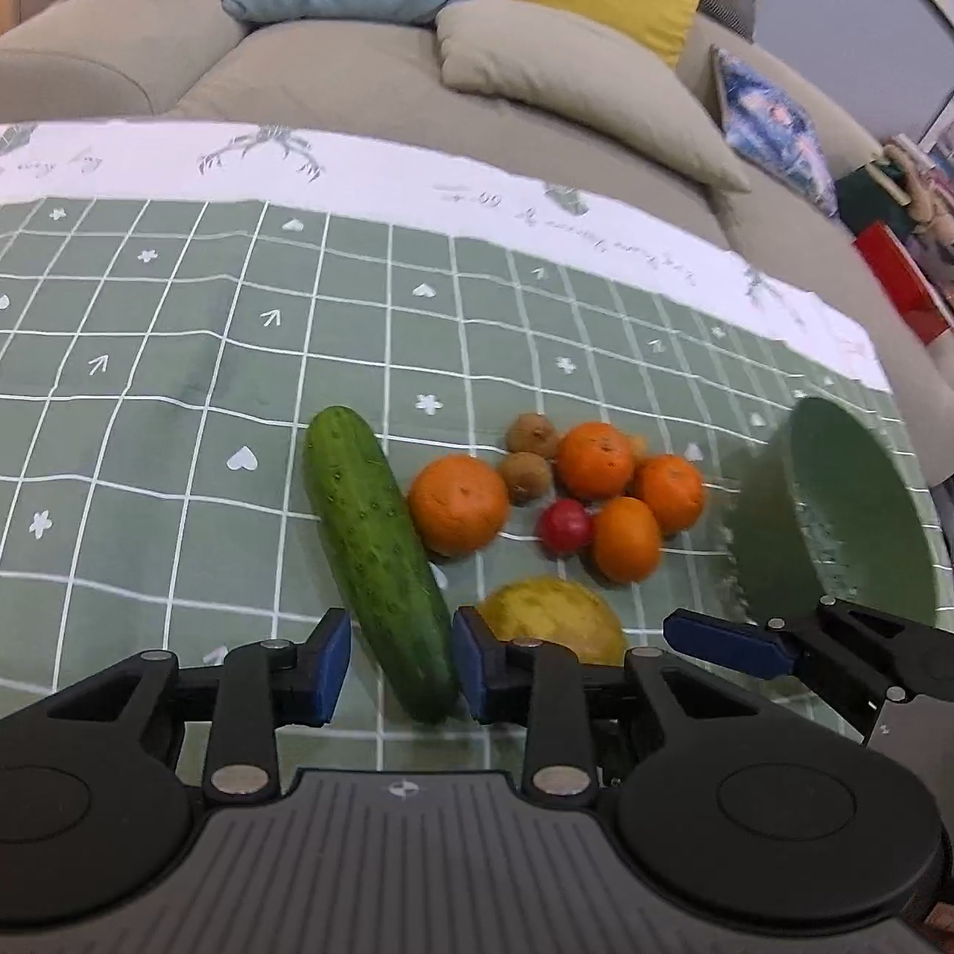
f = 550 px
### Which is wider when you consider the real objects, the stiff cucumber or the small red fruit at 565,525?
the stiff cucumber

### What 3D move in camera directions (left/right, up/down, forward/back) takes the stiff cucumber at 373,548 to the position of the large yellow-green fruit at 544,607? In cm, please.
6.5 cm to the right, then 2.1 cm down, then 2.0 cm back

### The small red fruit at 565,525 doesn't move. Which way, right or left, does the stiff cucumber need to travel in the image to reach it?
right

